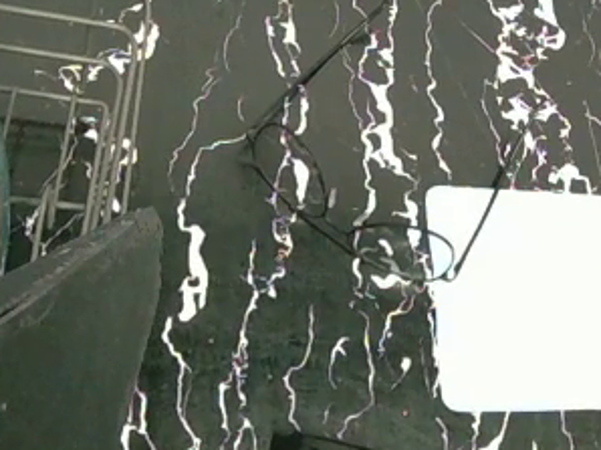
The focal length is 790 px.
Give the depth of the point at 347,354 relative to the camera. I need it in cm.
44.0cm or so.
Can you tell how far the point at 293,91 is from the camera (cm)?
About 48.7cm.
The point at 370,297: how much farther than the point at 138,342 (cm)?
30.8cm farther.
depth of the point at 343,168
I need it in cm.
About 47.7cm from the camera.
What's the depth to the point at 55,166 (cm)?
44.2cm from the camera.
